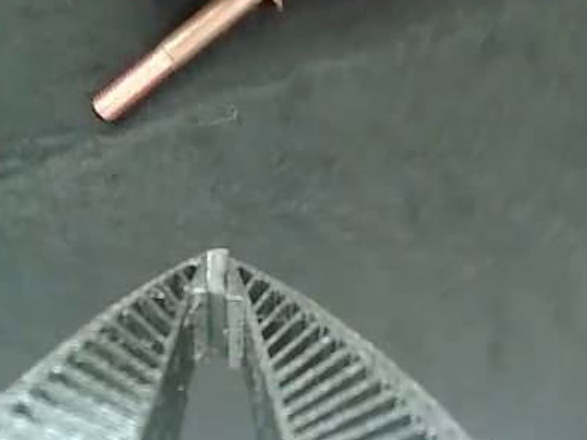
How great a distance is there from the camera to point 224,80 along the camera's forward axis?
20.2 cm

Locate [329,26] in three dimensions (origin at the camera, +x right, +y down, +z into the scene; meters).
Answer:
(0.011, -0.059, 0.203)

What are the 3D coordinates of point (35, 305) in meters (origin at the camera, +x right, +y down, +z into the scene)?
(-0.077, 0.025, 0.206)

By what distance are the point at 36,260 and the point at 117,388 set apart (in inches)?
4.91

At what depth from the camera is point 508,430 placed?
0.736 feet

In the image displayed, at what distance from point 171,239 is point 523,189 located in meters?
0.110

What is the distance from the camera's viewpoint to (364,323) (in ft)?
0.707

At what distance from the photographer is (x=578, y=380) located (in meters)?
0.223

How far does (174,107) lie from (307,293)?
0.227 feet

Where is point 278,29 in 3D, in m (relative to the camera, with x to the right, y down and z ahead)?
(-0.004, -0.057, 0.202)

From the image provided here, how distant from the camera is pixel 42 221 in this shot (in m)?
0.203

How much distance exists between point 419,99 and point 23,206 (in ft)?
0.406

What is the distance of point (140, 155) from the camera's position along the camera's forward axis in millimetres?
202

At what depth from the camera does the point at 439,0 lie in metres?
0.206

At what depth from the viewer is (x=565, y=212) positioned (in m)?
0.217

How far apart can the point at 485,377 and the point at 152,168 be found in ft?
0.403

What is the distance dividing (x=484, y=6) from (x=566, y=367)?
0.381 ft

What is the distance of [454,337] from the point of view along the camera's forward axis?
220mm
